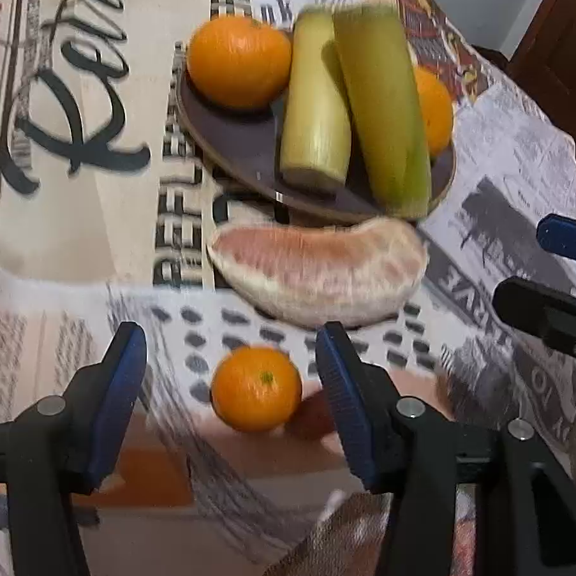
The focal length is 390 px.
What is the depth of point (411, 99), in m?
0.17
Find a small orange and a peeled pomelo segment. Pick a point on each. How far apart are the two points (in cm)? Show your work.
Small orange: pixel (256, 388), depth ≈ 13.1 cm
Peeled pomelo segment: pixel (319, 270), depth ≈ 16.5 cm
Gap across the image ≈ 4.8 cm
Depth gap = 16.5 - 13.1 = 3.4 cm
Total distance = √(gap across the image² + depth gap²) = √(4.8² + 3.4²) = 5.9 cm
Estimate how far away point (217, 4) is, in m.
0.35
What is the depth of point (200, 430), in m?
0.14
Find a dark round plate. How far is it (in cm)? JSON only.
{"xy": [233, 145], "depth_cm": 22.2}
